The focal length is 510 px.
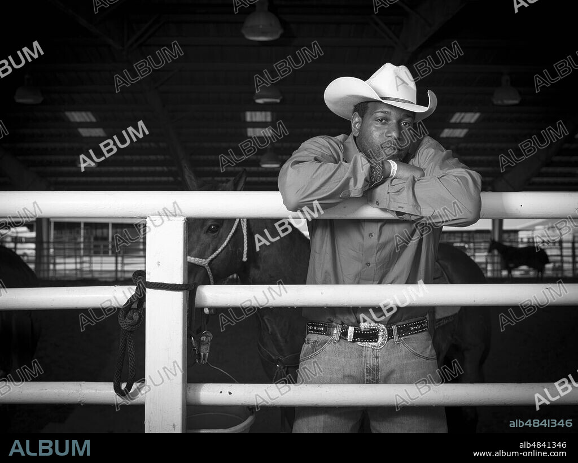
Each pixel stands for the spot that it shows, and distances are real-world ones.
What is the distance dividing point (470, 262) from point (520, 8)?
18.8ft

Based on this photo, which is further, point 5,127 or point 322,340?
point 5,127

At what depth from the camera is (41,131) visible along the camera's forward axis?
14359mm

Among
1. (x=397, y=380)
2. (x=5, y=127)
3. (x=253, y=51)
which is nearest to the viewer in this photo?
(x=397, y=380)

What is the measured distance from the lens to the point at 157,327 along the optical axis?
153cm

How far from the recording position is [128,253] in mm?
19469

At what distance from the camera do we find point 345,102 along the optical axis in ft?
7.22

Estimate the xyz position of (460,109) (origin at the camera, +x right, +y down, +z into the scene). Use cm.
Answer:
(432, -307, 1298)

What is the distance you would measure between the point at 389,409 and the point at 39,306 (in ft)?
3.96

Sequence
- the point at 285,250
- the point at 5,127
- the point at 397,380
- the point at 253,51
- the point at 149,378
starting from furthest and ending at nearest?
1. the point at 5,127
2. the point at 253,51
3. the point at 285,250
4. the point at 397,380
5. the point at 149,378

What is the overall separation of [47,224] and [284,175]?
780 inches

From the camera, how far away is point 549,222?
2336 cm

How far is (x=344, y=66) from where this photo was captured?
1043 centimetres

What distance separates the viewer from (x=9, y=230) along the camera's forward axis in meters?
3.15

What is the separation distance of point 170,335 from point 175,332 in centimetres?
2

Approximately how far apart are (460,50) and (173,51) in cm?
554

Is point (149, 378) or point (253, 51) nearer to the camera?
point (149, 378)

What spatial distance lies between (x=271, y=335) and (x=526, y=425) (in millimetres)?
1476

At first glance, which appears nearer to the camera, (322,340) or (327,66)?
(322,340)

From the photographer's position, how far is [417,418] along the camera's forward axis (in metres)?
1.76

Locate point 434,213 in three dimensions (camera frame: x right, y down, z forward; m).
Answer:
(0.47, -0.06, 1.67)

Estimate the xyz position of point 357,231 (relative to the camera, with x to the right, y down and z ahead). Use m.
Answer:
(0.25, 0.00, 1.87)

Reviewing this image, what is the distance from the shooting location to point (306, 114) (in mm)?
13312
